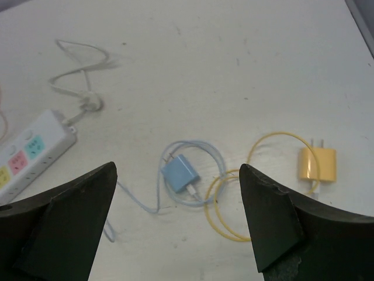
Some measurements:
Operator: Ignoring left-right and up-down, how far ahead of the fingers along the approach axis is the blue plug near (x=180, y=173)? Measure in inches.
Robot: about 3.8 in
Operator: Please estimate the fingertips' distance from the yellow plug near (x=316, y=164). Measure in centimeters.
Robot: about 22.9 cm
